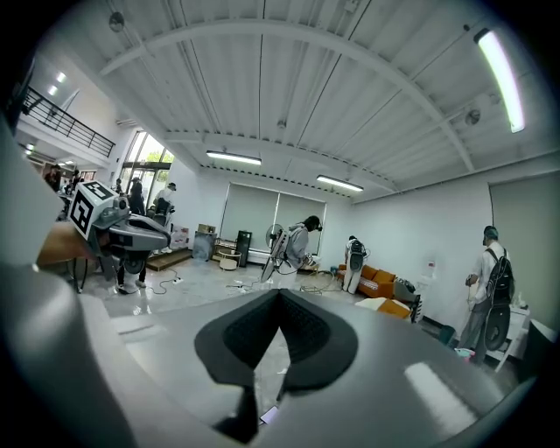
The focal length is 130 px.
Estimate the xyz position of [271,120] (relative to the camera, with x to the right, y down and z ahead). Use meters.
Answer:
(-0.114, -1.635, 1.772)

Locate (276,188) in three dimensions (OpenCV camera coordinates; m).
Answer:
(-0.070, -1.243, 4.530)

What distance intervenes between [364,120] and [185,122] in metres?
3.006

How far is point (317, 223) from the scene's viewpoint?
196.0 centimetres

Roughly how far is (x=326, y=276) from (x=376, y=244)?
1.916 m

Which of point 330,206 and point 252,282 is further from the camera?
point 330,206

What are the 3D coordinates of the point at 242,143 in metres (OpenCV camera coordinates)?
(-0.704, -1.585, 2.306)

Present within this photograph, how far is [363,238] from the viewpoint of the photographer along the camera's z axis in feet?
13.050

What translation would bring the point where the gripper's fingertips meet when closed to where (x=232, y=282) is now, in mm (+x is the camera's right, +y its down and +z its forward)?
(-1022, 1230, 2600)

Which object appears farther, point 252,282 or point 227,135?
point 252,282

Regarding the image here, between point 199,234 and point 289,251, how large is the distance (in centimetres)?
303.5

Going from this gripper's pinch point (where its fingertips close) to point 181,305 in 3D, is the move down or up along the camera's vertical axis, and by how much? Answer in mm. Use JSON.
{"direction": "down", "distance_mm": 1112}

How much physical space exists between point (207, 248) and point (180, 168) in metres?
3.178

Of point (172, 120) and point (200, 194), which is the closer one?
point (172, 120)

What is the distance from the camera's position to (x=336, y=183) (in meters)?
2.842

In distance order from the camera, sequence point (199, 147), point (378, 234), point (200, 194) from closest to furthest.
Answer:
1. point (199, 147)
2. point (378, 234)
3. point (200, 194)

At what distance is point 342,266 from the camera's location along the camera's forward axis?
4015mm

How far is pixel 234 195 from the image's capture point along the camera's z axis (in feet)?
14.735

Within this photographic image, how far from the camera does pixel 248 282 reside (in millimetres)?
2893

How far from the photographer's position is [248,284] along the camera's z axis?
2.773 m

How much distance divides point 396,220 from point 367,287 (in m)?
1.898

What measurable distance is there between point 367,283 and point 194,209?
564.4cm

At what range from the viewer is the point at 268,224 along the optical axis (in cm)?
458.2

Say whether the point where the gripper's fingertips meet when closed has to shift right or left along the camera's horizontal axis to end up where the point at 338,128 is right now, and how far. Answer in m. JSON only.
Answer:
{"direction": "right", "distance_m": 0.907}

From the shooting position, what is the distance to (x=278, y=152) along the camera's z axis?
7.861ft

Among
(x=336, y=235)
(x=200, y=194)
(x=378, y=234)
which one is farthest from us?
(x=336, y=235)

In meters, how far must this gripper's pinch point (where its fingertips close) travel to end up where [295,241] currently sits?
1.721
